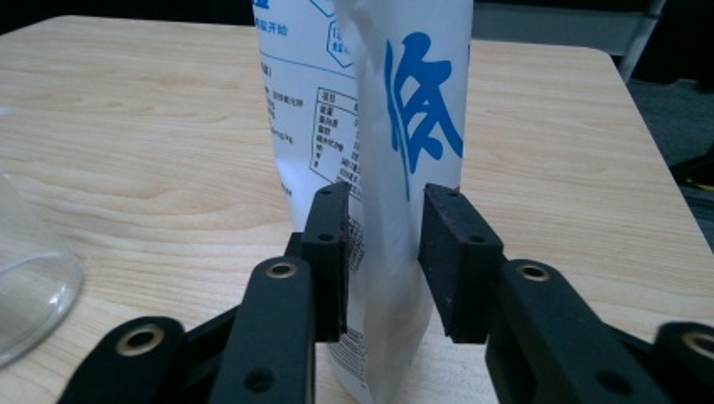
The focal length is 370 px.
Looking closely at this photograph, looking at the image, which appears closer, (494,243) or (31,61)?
(494,243)

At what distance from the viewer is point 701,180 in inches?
38.99

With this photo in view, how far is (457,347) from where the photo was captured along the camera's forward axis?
161 mm

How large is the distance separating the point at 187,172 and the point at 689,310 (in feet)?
0.989

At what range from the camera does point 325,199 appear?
0.306ft

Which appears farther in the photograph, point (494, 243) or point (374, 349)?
point (374, 349)

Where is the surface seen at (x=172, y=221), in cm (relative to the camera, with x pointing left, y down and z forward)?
(11.5, 1.2, 22.8)

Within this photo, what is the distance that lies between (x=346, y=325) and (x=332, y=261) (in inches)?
0.74

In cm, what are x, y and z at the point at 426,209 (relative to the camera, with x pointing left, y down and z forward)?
(-1.8, 0.2, 9.6)

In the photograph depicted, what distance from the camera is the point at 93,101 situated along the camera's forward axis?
1.170 feet

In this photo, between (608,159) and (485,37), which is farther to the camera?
(485,37)

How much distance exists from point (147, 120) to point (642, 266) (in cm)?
37.6

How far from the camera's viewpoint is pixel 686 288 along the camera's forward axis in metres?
0.178

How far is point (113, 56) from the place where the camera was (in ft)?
1.466

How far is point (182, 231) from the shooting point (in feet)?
0.725

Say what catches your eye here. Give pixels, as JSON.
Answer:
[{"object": "pouch", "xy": [379, 142]}]

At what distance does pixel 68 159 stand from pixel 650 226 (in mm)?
405

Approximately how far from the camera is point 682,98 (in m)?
1.458
